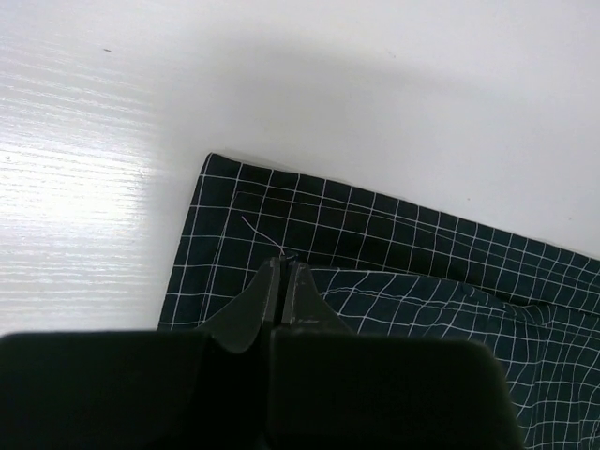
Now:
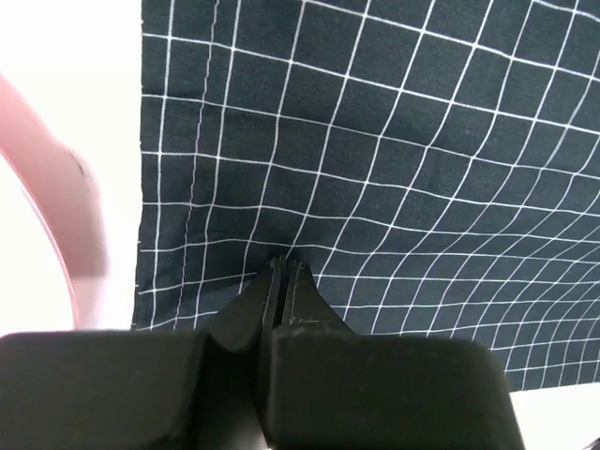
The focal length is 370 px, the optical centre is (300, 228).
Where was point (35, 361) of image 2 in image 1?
on the gripper
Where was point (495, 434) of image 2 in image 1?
on the gripper
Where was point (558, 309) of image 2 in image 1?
out of view
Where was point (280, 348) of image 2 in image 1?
on the gripper
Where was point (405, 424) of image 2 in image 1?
on the gripper
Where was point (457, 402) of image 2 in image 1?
on the gripper
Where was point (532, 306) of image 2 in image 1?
out of view
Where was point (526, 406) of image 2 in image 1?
out of view
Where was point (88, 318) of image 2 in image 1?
out of view
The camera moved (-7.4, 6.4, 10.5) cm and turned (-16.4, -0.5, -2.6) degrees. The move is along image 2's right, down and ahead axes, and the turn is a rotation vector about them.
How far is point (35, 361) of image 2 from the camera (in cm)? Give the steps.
Same point in image 1: it moves with the camera, so can't triangulate
Depth: about 3.2 cm
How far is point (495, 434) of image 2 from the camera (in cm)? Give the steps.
Same point in image 1: it moves with the camera, so can't triangulate
Depth: about 2.9 cm
